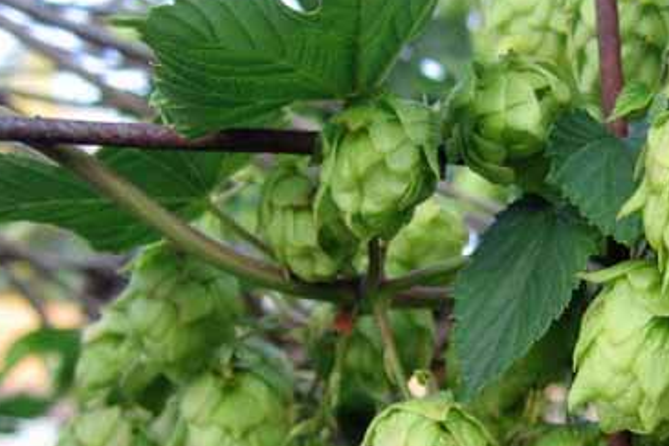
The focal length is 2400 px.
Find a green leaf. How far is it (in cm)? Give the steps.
Location: (517, 287)
Endpoints: (459, 393), (561, 208)
Span in the image = √((561 − 459)² + (393 − 208)²) = 211 px
Real span ≈ 4.4 cm
Depth = focal length × real span ÷ span in the image = 2400 × 4.4 ÷ 211 = 50.0 cm
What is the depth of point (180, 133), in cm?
51.0
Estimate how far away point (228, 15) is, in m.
0.50
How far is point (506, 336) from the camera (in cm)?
48.9
